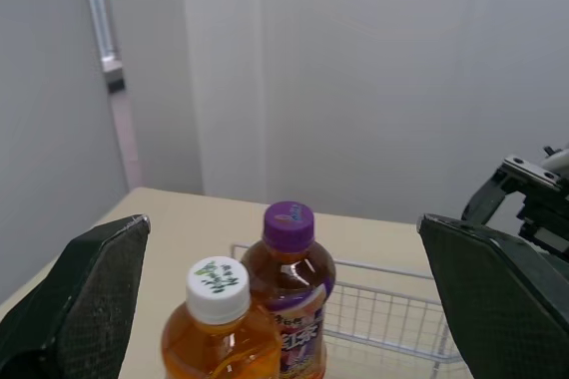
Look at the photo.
[request] Does the white cap at 217,300 measure wider than 7 cm across?
[reply] nope
[request] Quick one: depth of the white cap at 217,300, in centimeters? Roughly is fine. Reply in plain English.
[reply] Measured from the camera, the white cap at 217,300 is 17 cm away.
